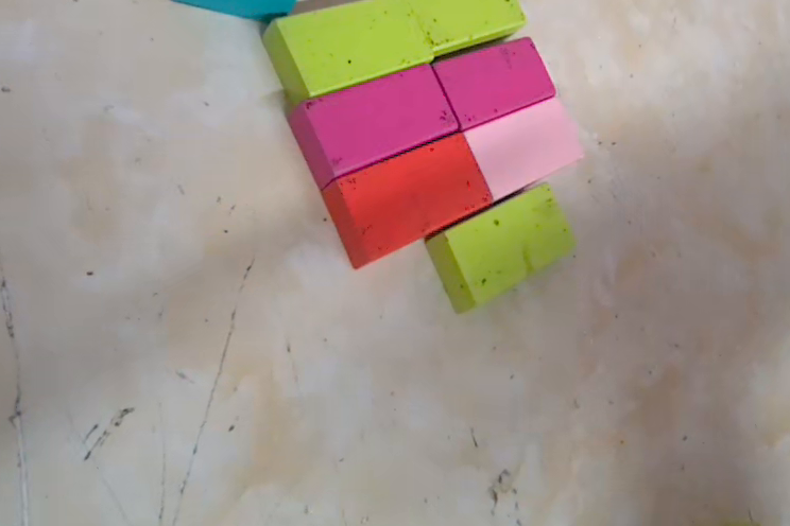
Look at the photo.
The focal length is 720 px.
(1) What's the minimum gripper opening that fits around the magenta block located at (358, 126)? (Unit: m) Just the number.
Solution: 0.027
(2) how wide the red wooden block located at (414, 193) is? (Unit: m) Just the number.
Solution: 0.030
